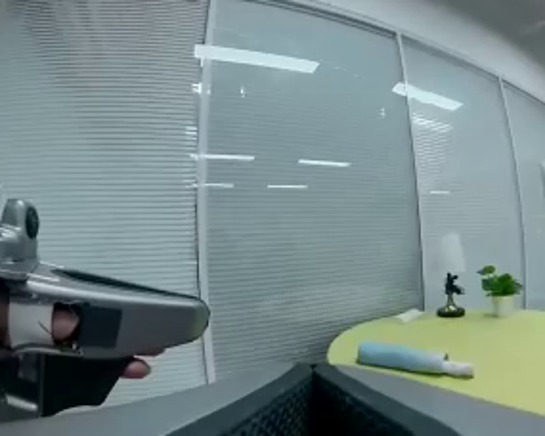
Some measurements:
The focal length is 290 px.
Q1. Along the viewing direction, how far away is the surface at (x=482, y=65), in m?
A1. 1.712 m from the camera.

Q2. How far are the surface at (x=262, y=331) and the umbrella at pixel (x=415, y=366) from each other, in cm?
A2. Best guess: 66.2 cm.

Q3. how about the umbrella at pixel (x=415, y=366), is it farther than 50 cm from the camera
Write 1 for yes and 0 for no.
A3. 1

